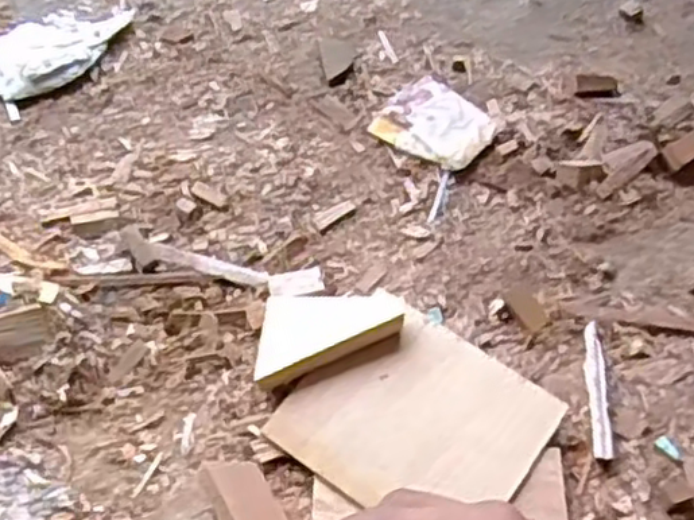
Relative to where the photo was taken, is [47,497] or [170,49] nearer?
[47,497]

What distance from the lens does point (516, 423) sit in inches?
24.16

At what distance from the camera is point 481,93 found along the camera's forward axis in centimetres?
82.2

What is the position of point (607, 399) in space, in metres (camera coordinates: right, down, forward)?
(0.188, 0.101, 0.646)

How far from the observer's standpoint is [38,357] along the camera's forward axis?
0.659 meters

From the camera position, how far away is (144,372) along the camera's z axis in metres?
0.664

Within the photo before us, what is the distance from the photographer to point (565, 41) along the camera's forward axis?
863 mm

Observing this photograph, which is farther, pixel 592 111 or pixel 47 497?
pixel 592 111

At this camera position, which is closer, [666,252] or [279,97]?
[666,252]

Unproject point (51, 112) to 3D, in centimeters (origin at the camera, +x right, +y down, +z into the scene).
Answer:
(-26.8, -13.4, 79.5)

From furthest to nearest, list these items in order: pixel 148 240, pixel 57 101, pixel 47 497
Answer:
pixel 57 101, pixel 148 240, pixel 47 497

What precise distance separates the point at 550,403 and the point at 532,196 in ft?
0.659

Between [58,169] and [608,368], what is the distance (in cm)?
48.5

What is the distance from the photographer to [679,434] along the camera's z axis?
24.98 inches

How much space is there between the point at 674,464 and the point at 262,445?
0.940 ft

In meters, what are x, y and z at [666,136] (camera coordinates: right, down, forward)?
(0.283, -0.109, 0.794)

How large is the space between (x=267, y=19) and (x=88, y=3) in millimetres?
175

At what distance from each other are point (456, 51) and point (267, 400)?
398mm

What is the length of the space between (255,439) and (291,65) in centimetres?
37.1

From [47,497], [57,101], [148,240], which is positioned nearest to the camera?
[47,497]

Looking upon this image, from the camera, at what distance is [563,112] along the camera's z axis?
805 mm

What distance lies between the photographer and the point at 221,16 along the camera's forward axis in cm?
84.8

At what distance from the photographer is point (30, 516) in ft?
1.947
